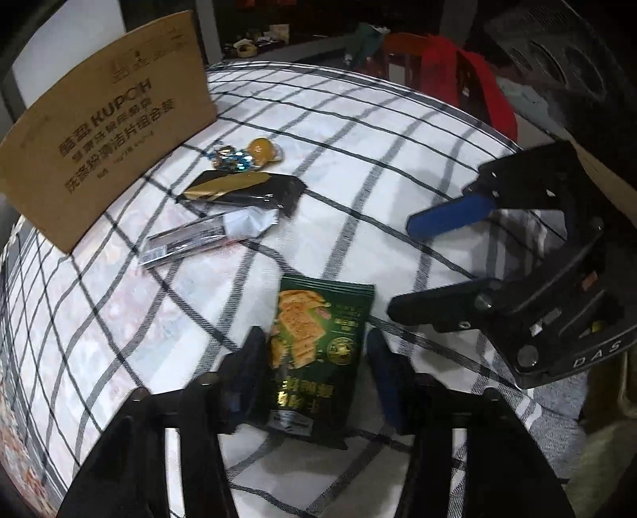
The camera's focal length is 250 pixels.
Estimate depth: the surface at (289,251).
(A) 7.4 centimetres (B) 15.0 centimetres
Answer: B
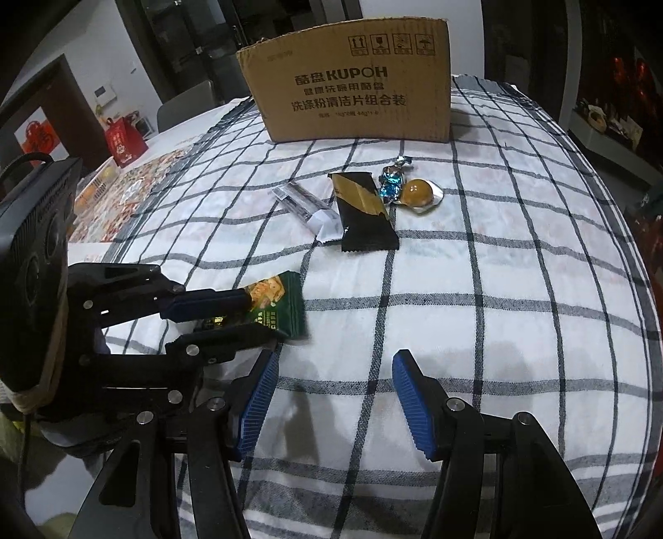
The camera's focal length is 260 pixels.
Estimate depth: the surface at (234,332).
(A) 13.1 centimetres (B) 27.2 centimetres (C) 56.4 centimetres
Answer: A
